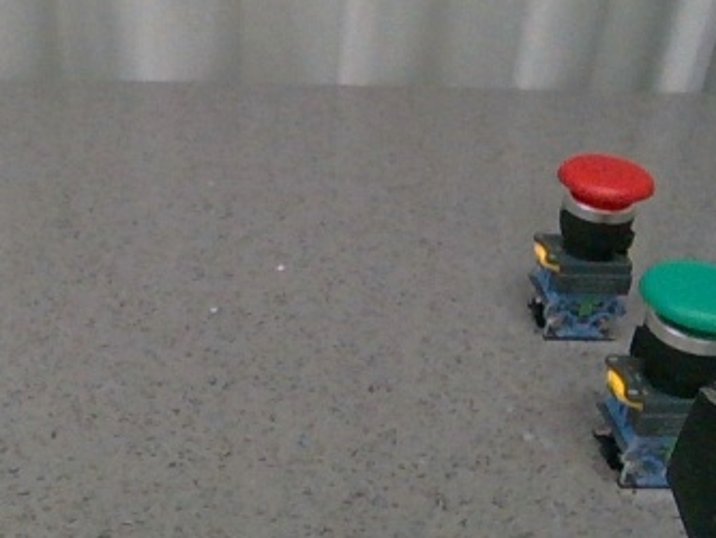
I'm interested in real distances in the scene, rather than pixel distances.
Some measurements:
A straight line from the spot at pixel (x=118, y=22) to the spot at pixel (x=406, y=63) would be 227 mm long.
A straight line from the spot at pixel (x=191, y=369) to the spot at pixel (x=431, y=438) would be 100 mm long.
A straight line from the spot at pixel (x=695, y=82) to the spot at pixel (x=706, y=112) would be 53 mm long.
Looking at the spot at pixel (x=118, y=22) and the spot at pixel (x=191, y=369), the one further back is the spot at pixel (x=118, y=22).
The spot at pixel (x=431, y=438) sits 329 mm from the camera.
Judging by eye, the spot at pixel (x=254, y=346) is 366 mm from the camera.
